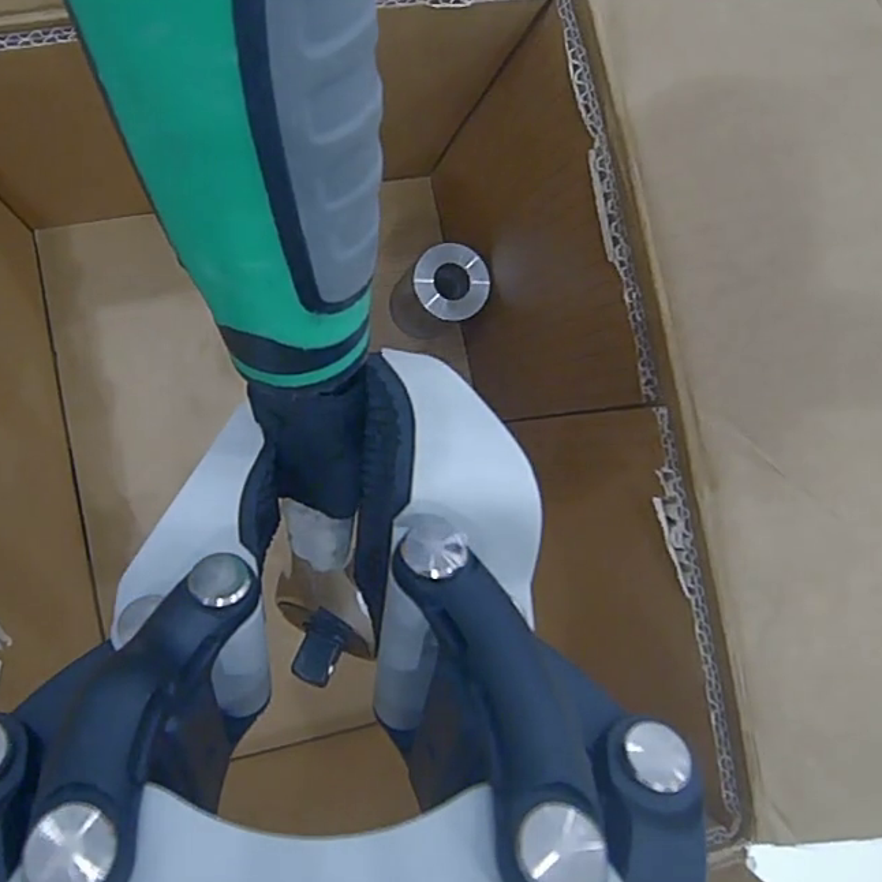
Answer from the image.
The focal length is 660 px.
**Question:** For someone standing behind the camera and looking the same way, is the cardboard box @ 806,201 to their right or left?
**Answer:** Right.

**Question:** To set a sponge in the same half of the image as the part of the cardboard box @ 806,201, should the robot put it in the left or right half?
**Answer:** Right.

